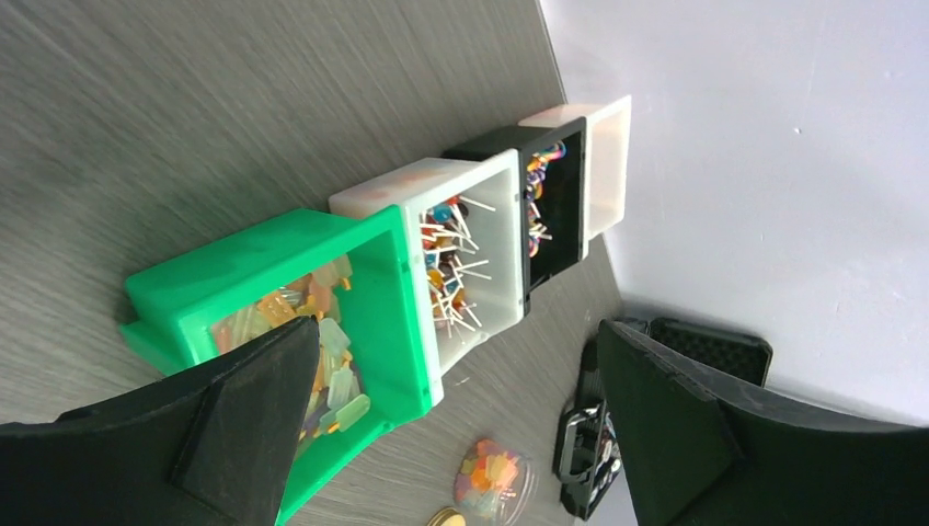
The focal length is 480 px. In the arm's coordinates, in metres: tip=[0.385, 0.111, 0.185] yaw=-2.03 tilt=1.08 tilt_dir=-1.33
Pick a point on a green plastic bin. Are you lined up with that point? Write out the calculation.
Green plastic bin: at (202, 285)
Going straight down, the gripper lands at: (286, 277)
Gap right in the picture ≈ -0.024 m
Gap up in the picture ≈ -0.002 m
Picture right, in the arm's axes = (cos(yaw), sin(yaw)) = (cos(-2.03), sin(-2.03)) = (-0.443, -0.896)
Picture up, in the arm's axes = (-sin(yaw), cos(yaw)) = (0.896, -0.443)
Move = gap right · picture right + gap up · picture up = -0.024 · (-0.443, -0.896) + (-0.002) · (0.896, -0.443) = (0.009, 0.022) m
Goal = tip + move = (0.385, 0.111) + (0.009, 0.022) = (0.394, 0.133) m
Distance to move = √(0.009² + 0.022²) = 0.024 m
Lined up (within 0.02 m)? 0.024 ≥ 0.02, so no
